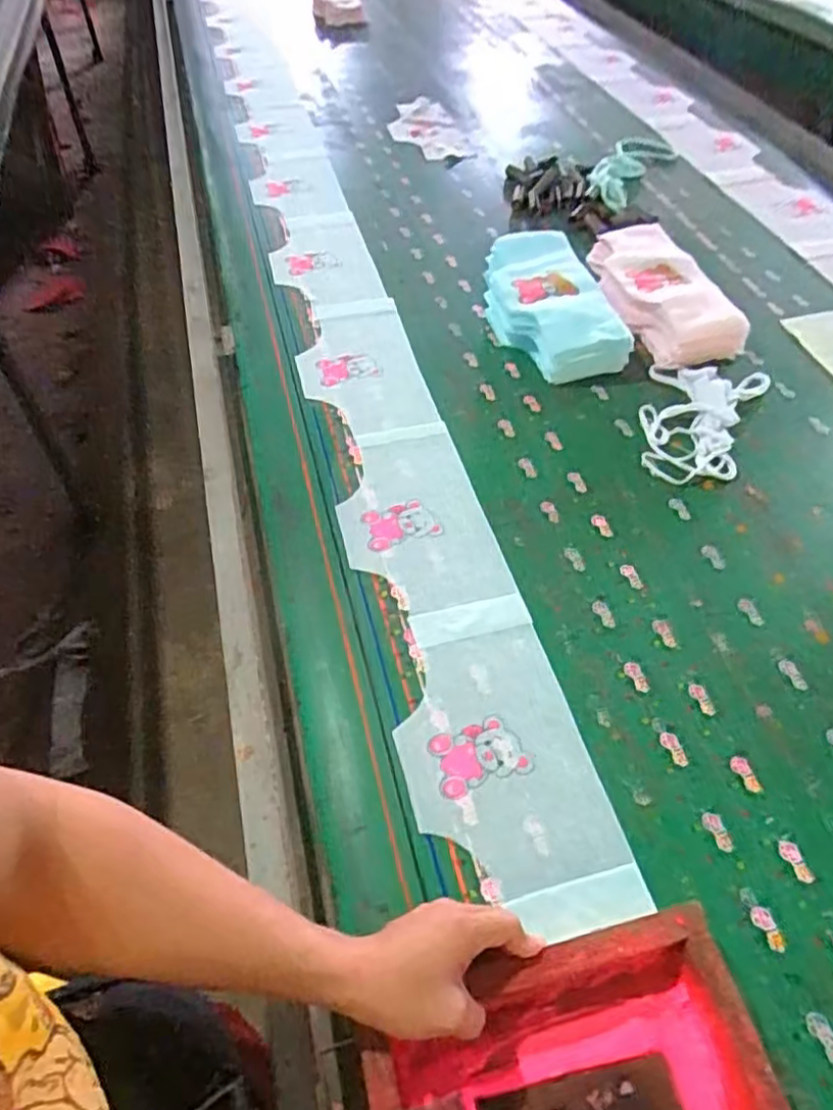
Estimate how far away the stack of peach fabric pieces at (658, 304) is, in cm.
104.0
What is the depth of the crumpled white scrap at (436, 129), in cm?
147.8
